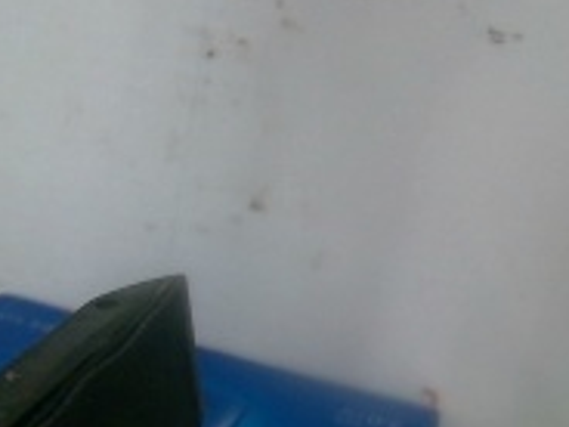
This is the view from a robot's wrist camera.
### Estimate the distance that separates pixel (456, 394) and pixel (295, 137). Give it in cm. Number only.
16.0

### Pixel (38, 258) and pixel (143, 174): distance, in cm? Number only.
7.8

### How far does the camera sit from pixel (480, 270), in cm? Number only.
33.2

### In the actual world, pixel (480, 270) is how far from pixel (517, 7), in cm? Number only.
12.9

